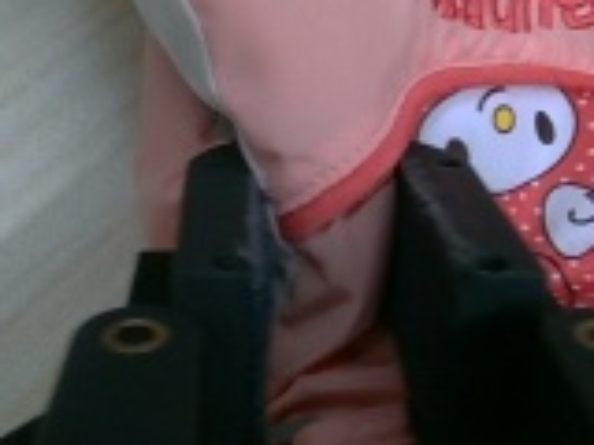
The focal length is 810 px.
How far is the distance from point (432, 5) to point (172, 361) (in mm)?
58

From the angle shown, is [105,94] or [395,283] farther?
[105,94]

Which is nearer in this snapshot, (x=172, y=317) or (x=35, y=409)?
(x=172, y=317)

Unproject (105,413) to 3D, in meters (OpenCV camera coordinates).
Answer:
(-0.015, 0.014, 0.062)

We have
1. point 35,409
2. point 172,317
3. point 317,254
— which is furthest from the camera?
point 35,409

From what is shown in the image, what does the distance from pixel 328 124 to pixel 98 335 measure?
38mm

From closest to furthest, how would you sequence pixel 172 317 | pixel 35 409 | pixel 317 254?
pixel 172 317
pixel 317 254
pixel 35 409

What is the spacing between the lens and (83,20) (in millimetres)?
134

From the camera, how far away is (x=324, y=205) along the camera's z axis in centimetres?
9.4

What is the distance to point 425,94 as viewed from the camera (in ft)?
0.325

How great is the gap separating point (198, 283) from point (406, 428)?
0.032m

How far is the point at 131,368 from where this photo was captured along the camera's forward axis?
67 mm

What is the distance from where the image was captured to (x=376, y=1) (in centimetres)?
9.7

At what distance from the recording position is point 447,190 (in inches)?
3.58

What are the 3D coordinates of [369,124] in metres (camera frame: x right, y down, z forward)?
(0.008, -0.012, 0.095)

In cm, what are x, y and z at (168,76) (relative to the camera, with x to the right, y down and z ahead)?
(-1.8, -2.1, 11.2)

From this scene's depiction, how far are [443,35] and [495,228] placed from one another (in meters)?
0.030

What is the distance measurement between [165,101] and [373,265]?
1.49 inches

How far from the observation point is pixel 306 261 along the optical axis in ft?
0.314

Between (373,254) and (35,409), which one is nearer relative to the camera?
(373,254)

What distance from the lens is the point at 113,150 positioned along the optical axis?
0.131 metres

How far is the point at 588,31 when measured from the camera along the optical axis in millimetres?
107

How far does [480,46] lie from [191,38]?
0.037 meters
